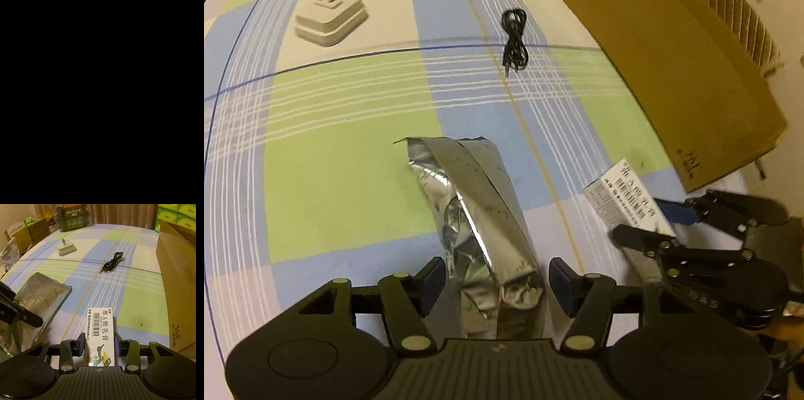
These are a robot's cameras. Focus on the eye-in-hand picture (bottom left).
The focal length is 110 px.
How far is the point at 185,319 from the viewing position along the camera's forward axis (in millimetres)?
117

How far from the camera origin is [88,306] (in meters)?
0.213

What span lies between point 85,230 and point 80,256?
301 millimetres

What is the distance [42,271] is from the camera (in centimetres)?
31.4

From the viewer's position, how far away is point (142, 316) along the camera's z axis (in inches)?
7.52

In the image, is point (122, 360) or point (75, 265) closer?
point (122, 360)

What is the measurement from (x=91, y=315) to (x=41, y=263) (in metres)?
0.317

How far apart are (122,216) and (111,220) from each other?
0.162 m

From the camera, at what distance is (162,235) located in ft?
0.762

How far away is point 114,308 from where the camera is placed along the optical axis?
207 mm

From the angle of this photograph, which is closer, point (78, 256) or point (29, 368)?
point (29, 368)

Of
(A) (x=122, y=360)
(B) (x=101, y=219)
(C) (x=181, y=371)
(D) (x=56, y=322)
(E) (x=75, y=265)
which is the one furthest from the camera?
(B) (x=101, y=219)

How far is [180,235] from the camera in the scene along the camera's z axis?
125mm

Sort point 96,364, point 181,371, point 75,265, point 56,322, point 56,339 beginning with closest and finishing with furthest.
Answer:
point 181,371 < point 96,364 < point 56,339 < point 56,322 < point 75,265

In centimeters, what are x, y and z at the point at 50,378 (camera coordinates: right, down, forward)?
(-2.4, 3.8, 4.4)

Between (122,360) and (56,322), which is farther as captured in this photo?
(56,322)

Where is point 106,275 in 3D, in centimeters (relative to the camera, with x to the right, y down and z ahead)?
(2.0, -6.4, 26.8)

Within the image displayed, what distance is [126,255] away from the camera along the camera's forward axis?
0.325 metres

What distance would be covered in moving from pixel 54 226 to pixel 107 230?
1152 mm

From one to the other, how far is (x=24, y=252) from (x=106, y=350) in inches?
53.17

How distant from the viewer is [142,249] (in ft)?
1.139

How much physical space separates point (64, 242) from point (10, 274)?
25.6cm

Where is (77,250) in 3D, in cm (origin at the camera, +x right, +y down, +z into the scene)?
(-7.4, -18.4, 37.0)
